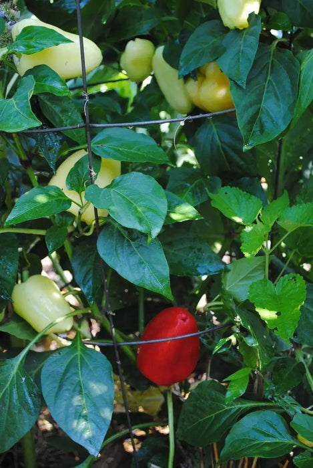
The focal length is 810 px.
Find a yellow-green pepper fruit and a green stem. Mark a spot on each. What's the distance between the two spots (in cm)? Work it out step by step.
Yellow-green pepper fruit: at (58, 53), depth: about 84.9 cm
Green stem: at (141, 311), depth: about 105.8 cm
Offset across the image: about 30.2 cm
Depth offset = 105.8 - 84.9 = 20.9 cm
Distance = sqrt(offset across the image^2 + depth offset^2) = sqrt(30.2^2 + 20.9^2) = 36.7 cm
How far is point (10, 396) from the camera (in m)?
0.868
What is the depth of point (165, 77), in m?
0.991
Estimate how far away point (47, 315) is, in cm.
90.3
